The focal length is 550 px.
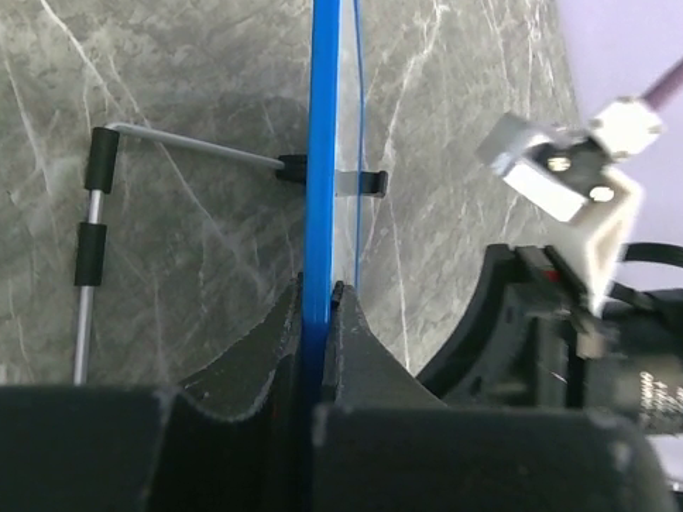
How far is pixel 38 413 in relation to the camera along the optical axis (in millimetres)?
33

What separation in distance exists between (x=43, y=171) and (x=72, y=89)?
0.04 metres

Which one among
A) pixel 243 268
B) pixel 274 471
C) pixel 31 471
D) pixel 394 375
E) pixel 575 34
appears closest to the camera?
pixel 31 471

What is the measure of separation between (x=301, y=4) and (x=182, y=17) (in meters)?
0.08

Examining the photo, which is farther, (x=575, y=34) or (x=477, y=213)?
(x=575, y=34)

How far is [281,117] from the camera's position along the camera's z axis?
308mm

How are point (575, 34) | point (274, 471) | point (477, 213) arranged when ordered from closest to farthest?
1. point (274, 471)
2. point (477, 213)
3. point (575, 34)

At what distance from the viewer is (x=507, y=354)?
205 millimetres

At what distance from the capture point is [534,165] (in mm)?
196

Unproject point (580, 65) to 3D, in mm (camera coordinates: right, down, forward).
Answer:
(286, -228, 646)

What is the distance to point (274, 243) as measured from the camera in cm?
30.5

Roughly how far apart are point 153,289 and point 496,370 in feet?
0.50

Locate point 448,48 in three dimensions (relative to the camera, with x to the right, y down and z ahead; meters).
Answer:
(0.085, -0.166, 0.433)

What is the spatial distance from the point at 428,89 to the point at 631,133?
247 mm

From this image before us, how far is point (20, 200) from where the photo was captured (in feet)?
0.69

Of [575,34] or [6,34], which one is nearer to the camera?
[6,34]

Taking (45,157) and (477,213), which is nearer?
(45,157)

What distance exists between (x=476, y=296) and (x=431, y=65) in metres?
0.23

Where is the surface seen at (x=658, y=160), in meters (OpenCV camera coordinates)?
(0.388, -0.118, 0.664)

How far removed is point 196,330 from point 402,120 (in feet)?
0.70

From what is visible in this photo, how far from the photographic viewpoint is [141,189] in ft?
0.81

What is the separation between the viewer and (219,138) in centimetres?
27.8

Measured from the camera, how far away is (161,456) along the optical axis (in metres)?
0.04
